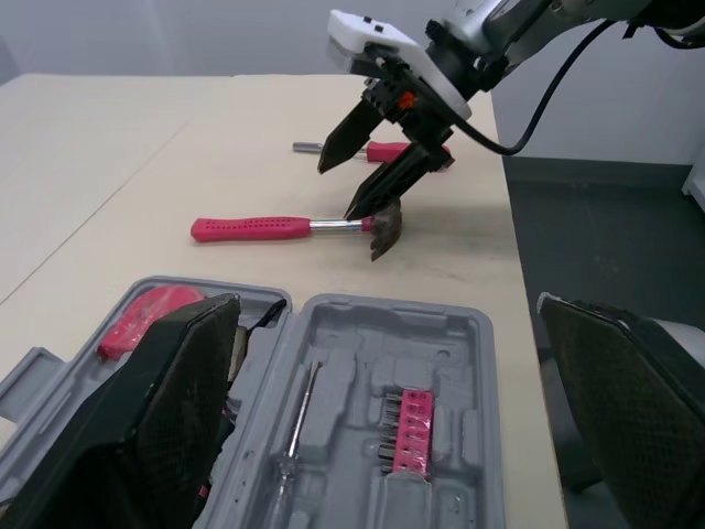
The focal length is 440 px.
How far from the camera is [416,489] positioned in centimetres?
19.4

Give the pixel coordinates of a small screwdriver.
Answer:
(380, 149)

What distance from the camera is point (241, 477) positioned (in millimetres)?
201

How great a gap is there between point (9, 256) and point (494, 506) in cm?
41.2

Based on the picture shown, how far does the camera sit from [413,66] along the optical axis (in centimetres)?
26.3

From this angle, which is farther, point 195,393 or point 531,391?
point 531,391

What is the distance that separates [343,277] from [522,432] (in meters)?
0.16

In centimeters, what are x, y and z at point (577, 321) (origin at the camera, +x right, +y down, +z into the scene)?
(4.4, 1.1, 8.7)

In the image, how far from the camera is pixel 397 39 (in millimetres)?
251

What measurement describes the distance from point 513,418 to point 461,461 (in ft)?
0.14

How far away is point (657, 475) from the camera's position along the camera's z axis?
65 mm

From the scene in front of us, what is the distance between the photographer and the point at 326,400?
0.764 feet

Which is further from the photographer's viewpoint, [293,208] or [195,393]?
[293,208]

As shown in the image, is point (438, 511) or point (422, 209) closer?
point (438, 511)

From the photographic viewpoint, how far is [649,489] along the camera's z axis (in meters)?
0.07

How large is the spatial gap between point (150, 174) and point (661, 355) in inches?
18.90

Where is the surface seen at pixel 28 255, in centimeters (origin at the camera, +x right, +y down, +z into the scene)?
(-28.1, -1.1, 36.0)

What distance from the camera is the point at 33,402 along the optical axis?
23.2 cm
